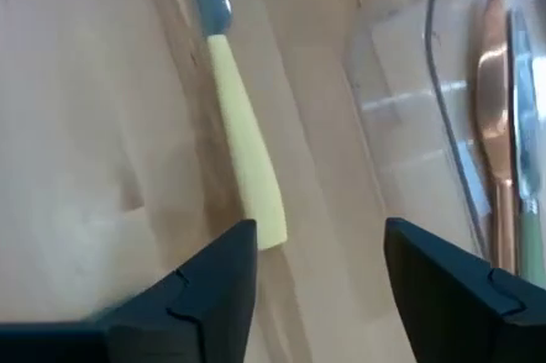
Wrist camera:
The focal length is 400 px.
Test item: indicate whether the copper spoon seen at (494, 112) is located left or right of the gripper. Reply in plain English.
Right, I think.
Is the copper spoon seen at (494, 112) still farther away than 300 mm along the line the tool tip is pointing?
no
